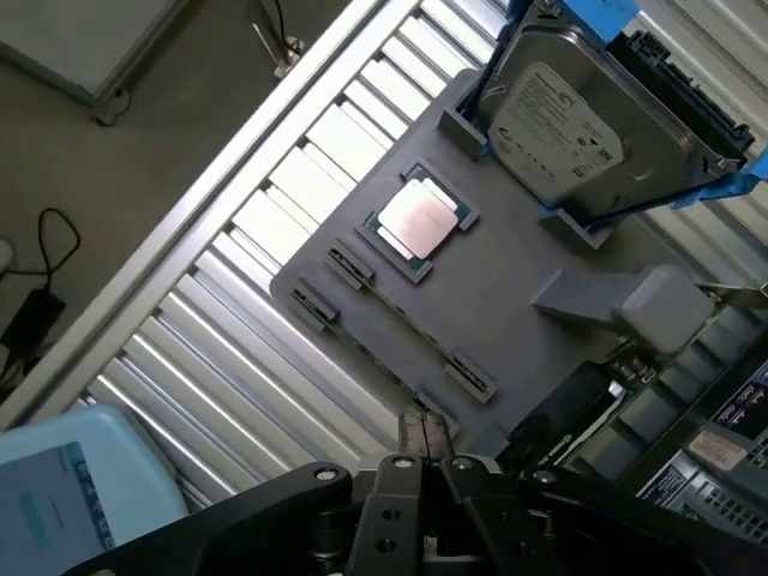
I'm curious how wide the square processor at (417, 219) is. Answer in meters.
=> 0.043 m
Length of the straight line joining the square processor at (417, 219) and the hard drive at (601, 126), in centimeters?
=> 13.2 cm
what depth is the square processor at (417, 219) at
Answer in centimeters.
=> 31.2 cm
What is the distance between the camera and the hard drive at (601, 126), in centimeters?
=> 20.5 cm
